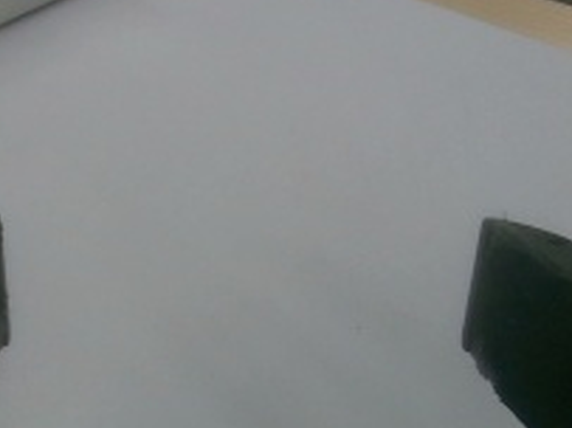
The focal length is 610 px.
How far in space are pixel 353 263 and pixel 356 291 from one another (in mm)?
14

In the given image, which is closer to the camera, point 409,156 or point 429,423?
point 429,423

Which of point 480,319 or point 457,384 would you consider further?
point 457,384

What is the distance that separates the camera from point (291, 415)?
21.1cm

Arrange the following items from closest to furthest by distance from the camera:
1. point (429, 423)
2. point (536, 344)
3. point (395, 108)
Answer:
point (536, 344)
point (429, 423)
point (395, 108)

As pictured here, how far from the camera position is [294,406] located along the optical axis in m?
0.213

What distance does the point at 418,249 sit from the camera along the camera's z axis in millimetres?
267

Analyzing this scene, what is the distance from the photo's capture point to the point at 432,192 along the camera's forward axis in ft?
0.954

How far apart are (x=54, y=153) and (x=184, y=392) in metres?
0.149

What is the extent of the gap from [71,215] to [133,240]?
3.4cm

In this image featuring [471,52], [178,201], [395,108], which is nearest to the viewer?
[178,201]

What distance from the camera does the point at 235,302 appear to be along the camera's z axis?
241 millimetres

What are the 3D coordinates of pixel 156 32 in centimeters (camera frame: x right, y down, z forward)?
(-8.2, -11.5, 37.9)

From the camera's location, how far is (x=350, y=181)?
0.293 metres

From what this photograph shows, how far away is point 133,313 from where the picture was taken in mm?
234

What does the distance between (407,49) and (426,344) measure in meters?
0.202

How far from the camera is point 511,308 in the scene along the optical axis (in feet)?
0.305

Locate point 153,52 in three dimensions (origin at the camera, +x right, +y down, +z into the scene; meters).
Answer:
(-0.080, -0.099, 0.363)

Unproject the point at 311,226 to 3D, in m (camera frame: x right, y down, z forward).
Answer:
(0.010, 0.005, 0.271)

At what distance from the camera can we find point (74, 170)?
0.944 ft

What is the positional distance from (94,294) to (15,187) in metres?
0.079

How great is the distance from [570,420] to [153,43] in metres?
0.336

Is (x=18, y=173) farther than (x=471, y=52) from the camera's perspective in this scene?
No
